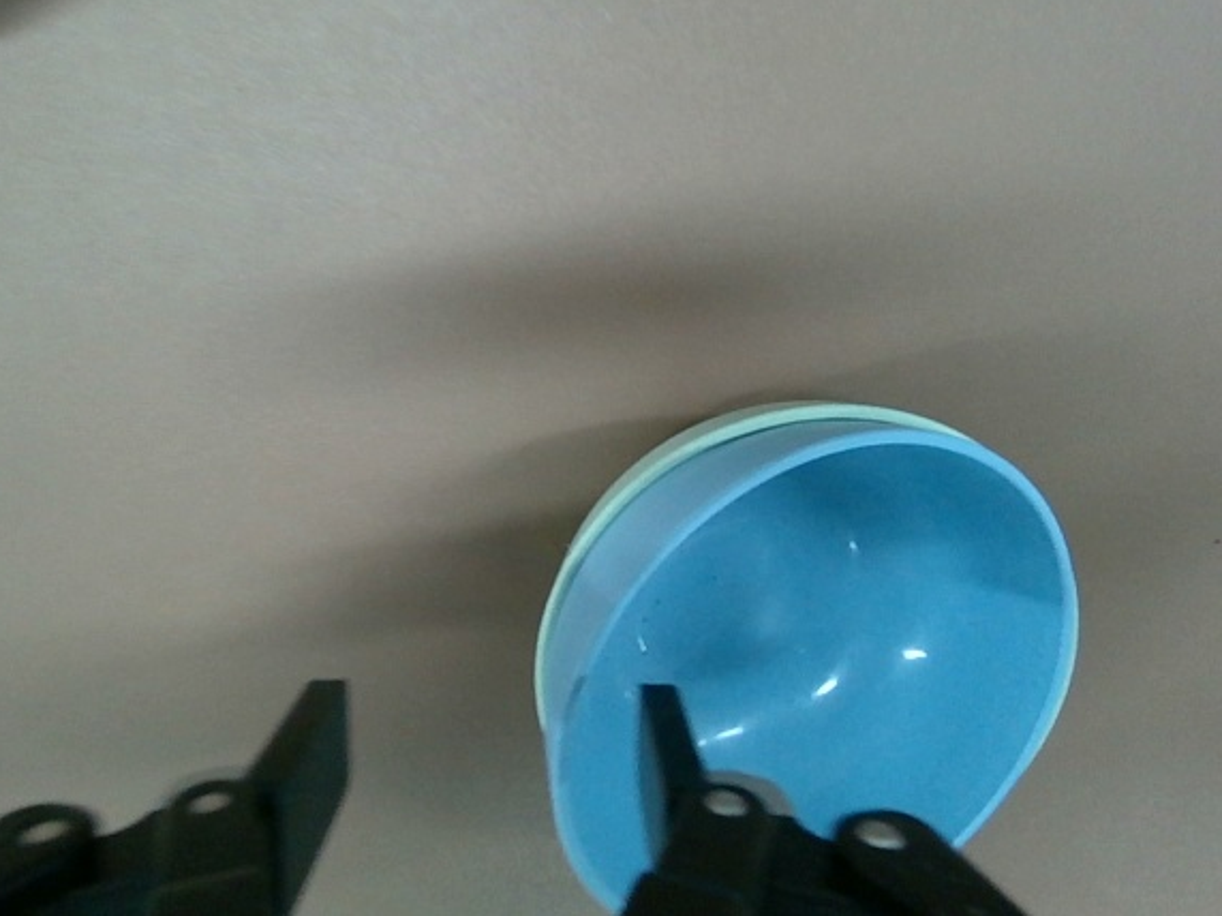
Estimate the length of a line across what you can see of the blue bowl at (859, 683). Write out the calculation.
Physical size ≈ 13.0 cm
Edge pixels: (536, 687), (1074, 586)
Apparent size = √((1074 - 536)² + (687 - 586)²) = 547 px
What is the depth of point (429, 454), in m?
0.238
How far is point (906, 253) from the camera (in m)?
0.228
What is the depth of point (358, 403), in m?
0.233
